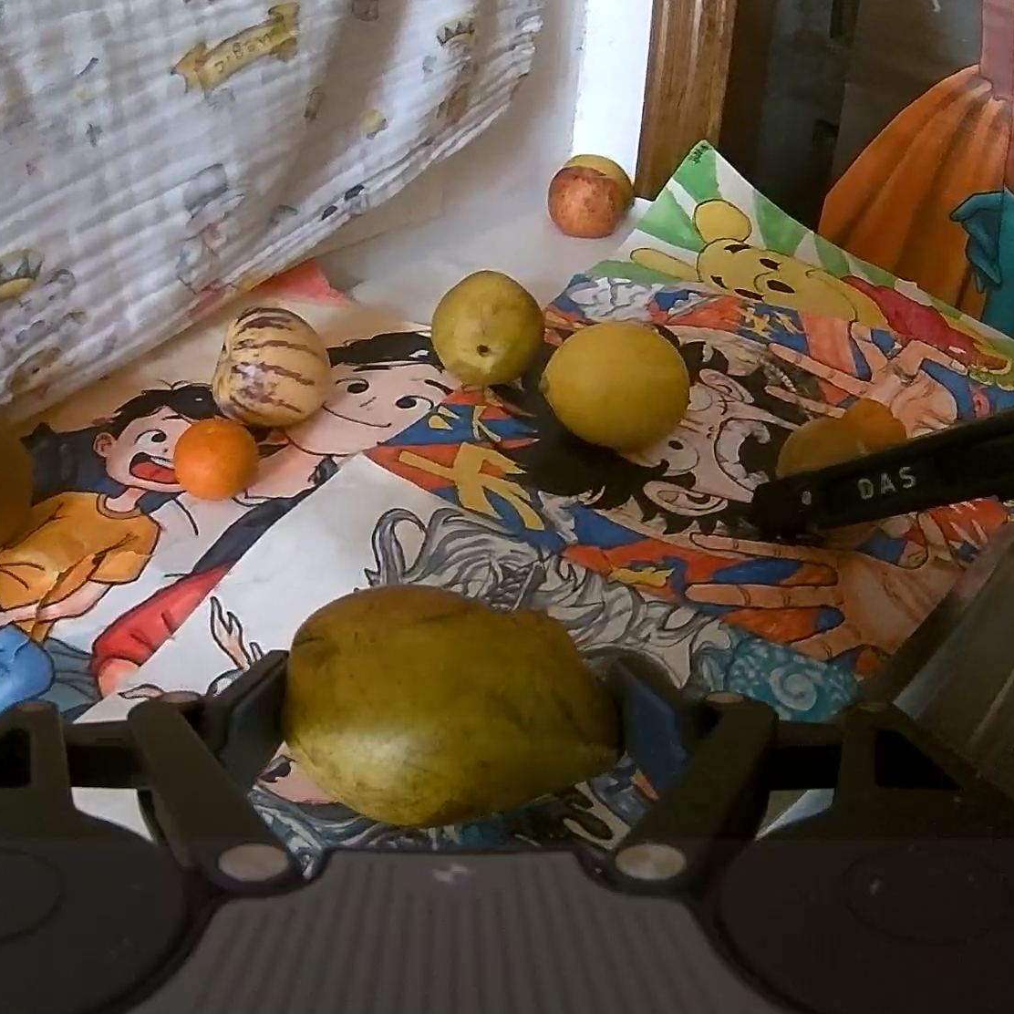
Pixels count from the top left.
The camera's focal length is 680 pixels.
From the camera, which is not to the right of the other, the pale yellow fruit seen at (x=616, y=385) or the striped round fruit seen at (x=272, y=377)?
the striped round fruit

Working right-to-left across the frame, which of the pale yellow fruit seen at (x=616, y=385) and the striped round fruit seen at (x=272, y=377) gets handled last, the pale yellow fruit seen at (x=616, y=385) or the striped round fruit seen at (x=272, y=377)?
the striped round fruit

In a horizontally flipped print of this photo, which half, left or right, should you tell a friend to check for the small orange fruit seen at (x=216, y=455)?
right

